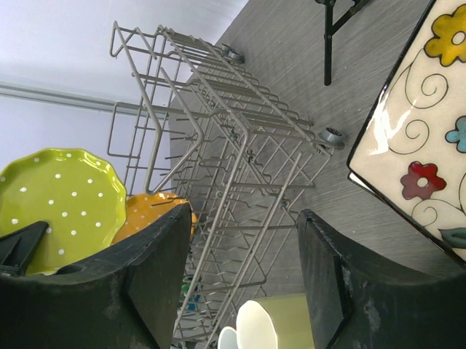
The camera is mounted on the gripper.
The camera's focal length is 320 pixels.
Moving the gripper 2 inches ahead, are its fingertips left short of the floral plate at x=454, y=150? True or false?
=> true
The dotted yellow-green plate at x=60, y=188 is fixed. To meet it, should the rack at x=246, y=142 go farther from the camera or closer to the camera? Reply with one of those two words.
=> farther
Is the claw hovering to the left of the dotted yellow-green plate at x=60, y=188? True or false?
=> false
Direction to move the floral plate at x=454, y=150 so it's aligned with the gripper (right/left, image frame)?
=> left
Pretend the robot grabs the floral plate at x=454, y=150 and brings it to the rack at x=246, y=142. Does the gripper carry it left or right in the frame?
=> left
